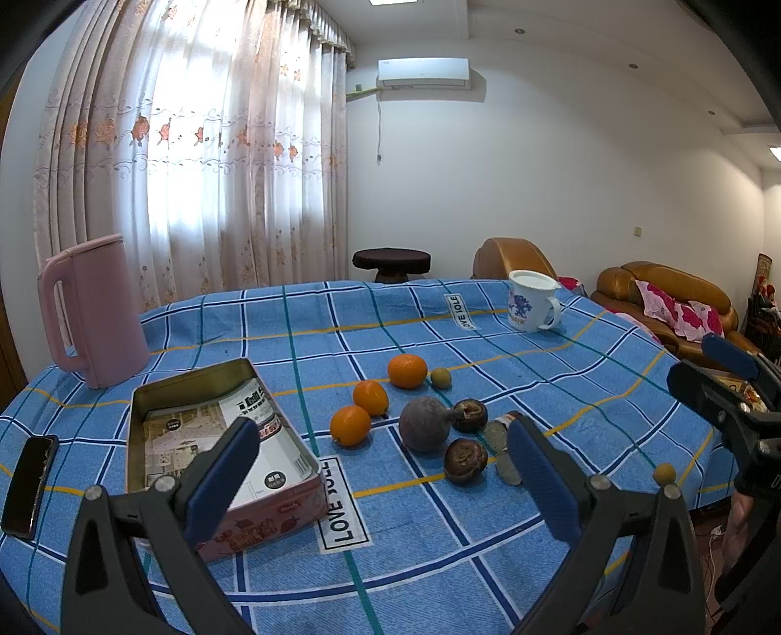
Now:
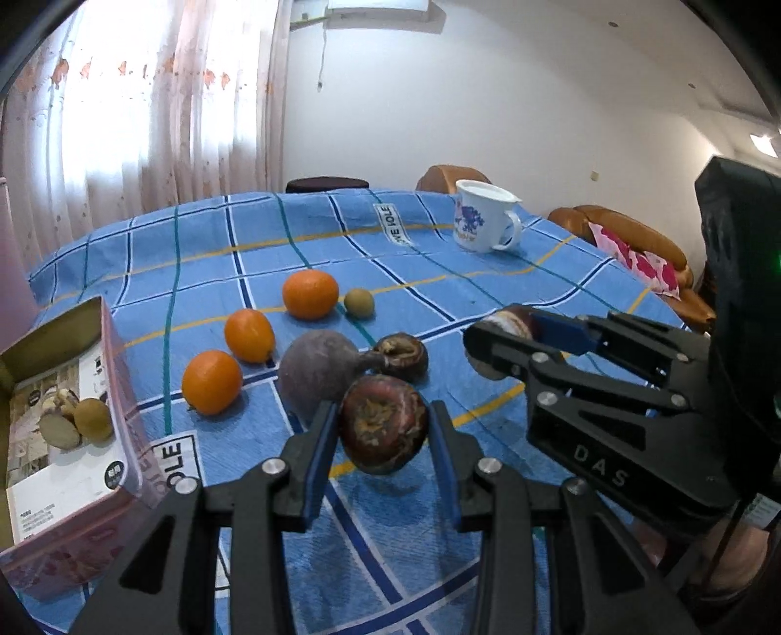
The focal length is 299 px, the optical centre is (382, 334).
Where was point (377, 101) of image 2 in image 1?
[433, 174]
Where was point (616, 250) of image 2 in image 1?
[661, 305]
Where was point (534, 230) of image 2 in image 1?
[573, 309]
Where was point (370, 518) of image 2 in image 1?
[452, 501]
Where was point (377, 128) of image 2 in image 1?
[434, 200]
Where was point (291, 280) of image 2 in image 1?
[394, 361]
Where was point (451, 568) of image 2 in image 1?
[497, 529]
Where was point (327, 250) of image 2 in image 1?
[411, 334]
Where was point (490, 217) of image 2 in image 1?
[536, 303]
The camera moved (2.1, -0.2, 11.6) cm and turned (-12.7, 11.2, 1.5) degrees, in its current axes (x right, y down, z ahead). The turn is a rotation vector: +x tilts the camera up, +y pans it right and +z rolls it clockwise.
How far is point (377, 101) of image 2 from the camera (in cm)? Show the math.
Same point in image 1: (433, 174)
Lens distortion: too large to triangulate
Depth ≈ 187.4 cm
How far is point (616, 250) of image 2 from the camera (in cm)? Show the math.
Same point in image 1: (661, 305)
Lens distortion: too large to triangulate
Depth ≈ 169.4 cm
